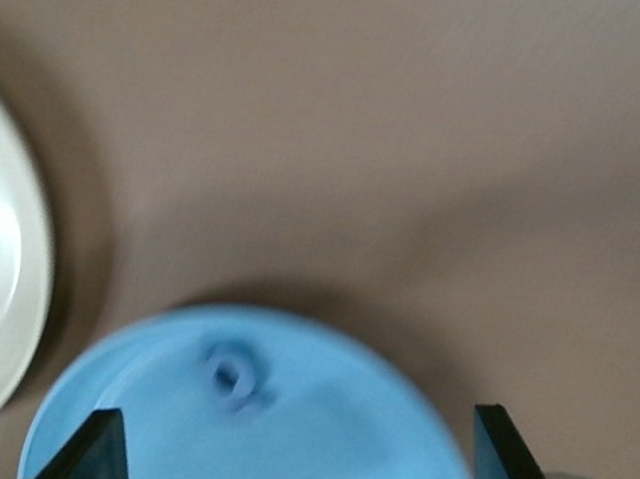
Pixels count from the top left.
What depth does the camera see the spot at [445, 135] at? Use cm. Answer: 22.5 centimetres.
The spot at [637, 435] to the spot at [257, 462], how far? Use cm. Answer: 15.9 centimetres.
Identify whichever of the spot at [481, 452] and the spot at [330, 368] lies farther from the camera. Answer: The spot at [330, 368].
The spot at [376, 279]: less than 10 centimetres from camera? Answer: No.
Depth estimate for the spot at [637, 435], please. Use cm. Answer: 23.9 centimetres.
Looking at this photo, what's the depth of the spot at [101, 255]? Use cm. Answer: 25.8 centimetres.
